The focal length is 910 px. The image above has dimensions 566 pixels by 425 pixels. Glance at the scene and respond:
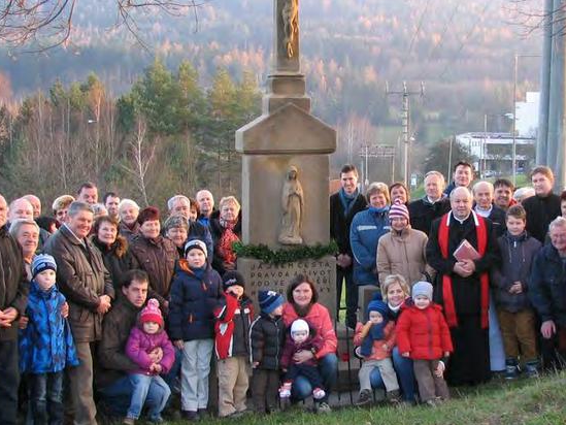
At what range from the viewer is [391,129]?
69761 millimetres

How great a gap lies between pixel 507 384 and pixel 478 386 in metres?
0.30

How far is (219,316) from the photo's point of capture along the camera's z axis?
7979 mm

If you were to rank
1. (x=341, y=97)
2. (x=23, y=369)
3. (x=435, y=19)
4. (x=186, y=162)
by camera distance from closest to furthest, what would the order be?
(x=23, y=369), (x=186, y=162), (x=435, y=19), (x=341, y=97)

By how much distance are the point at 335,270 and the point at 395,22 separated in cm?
6016

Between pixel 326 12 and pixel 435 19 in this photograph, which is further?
pixel 326 12

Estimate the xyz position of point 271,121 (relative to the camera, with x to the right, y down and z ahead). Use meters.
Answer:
(-0.12, -0.96, 9.57)

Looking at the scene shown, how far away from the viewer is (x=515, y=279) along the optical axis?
28.5 feet

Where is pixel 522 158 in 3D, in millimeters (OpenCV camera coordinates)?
(16479, -3737, 61737)

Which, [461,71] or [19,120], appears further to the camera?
[461,71]

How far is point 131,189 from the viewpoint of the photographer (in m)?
41.8

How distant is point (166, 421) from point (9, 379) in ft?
4.81

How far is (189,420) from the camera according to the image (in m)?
7.99

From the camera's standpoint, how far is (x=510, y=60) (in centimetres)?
5977

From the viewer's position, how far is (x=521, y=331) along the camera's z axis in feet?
28.5

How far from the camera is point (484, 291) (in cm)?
867

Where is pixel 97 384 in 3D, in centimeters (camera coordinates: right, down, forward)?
(-156, 145, 783)

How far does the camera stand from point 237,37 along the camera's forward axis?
74.9 metres

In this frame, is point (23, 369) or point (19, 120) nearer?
point (23, 369)

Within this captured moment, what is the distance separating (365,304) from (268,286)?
1019mm

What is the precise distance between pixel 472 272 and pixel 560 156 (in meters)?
3.71

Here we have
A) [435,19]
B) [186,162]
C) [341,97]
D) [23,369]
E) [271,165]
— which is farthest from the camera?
[341,97]

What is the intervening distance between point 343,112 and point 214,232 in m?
55.6
